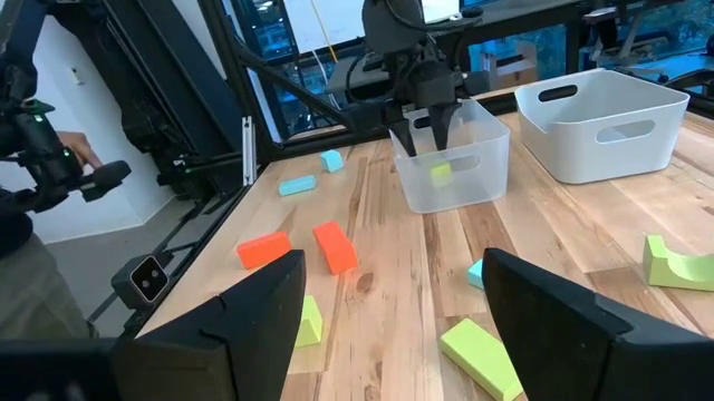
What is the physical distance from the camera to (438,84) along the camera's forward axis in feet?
1.35

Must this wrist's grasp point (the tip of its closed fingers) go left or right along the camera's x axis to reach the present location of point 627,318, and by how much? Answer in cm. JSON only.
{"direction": "right", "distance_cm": 3.7}

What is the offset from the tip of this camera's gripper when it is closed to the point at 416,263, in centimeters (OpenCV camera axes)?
(4.4, 4.7, 27.2)

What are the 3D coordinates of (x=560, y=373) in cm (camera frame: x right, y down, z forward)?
(3.9, 3.5, 7.2)

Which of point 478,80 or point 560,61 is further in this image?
point 560,61

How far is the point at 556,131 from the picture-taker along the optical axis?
41.5cm

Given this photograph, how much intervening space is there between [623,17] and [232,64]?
7.691 ft

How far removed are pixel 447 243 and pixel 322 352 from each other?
17.6 centimetres

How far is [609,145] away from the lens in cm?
40.1

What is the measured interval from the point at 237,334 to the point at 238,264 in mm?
432

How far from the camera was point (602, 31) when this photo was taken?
2.63 meters

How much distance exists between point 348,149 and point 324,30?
253.3cm

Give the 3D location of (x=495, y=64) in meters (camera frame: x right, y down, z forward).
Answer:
(1.260, -1.318, 3.468)

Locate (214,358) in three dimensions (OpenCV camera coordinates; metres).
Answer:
(-0.022, 0.023, 0.053)

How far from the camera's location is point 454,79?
417 millimetres

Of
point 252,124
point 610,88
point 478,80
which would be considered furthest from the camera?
point 252,124

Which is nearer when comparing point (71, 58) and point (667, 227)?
point (667, 227)

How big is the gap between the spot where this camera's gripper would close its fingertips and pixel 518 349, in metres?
0.04

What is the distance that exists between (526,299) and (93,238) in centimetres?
356.4

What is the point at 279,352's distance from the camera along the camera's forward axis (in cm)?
8.2

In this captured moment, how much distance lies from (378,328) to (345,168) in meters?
0.39

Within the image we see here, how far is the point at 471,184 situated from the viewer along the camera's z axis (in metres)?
0.44

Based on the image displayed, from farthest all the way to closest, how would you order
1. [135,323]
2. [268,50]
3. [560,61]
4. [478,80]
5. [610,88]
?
[268,50] > [560,61] > [610,88] > [478,80] > [135,323]

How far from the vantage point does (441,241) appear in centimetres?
40.4

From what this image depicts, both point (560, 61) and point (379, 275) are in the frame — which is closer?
point (379, 275)

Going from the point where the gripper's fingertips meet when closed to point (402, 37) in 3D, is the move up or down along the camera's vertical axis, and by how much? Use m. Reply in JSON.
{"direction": "up", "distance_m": 0.200}

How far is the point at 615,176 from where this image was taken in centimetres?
42.4
